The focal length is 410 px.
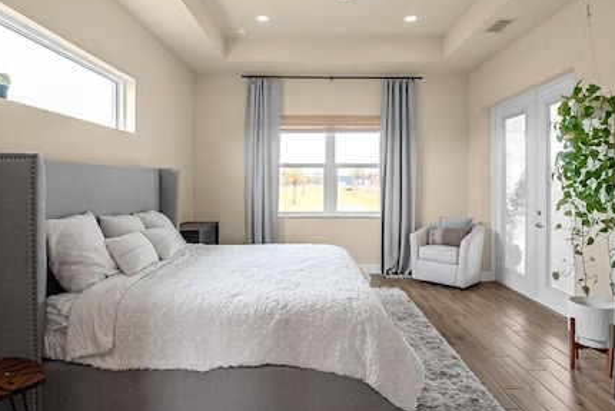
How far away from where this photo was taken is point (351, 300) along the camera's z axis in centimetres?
214

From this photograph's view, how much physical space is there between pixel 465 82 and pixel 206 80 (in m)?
3.44

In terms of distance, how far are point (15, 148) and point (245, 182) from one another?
327cm

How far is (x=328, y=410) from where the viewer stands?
2.10 m

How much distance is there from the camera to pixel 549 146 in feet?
13.0

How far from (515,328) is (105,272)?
3223 mm

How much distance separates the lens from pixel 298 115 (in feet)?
17.6

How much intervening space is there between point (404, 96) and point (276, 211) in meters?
2.24

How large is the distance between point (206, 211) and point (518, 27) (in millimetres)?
4122

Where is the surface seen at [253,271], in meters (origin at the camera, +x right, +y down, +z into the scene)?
(-0.35, 0.43, 2.73)

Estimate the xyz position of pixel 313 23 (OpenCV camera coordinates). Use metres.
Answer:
(0.07, -1.95, 4.30)

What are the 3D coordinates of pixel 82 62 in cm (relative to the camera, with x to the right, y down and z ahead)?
(-166, -106, 298)

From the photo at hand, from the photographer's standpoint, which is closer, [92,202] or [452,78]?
[92,202]

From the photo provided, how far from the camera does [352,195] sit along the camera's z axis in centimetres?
560

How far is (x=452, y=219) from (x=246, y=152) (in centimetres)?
275

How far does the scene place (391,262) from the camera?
5.36m

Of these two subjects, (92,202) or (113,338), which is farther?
(92,202)

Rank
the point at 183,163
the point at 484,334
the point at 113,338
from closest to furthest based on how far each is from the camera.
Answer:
the point at 113,338, the point at 484,334, the point at 183,163

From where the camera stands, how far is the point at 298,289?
7.46 ft

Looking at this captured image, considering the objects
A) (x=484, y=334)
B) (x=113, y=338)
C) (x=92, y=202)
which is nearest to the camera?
(x=113, y=338)

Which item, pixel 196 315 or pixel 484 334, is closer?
pixel 196 315

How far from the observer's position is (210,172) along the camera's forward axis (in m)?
5.45

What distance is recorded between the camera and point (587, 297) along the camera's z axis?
2.92m
